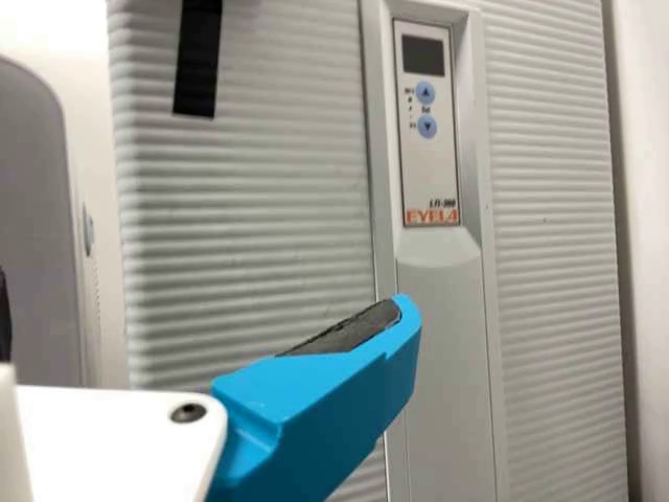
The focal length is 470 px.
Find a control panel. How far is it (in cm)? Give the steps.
Position in the image: (428, 173)
Endpoints: (421, 24), (431, 225)
Apparent size = √((431 - 421)² + (225 - 24)²) = 201 px
Actual size ≈ 8.8 cm
Depth = focal length · actual size / apparent size = 470 · 8.8 / 201 = 20.6 cm
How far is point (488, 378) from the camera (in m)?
0.209
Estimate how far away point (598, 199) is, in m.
0.227
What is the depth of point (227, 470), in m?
0.063
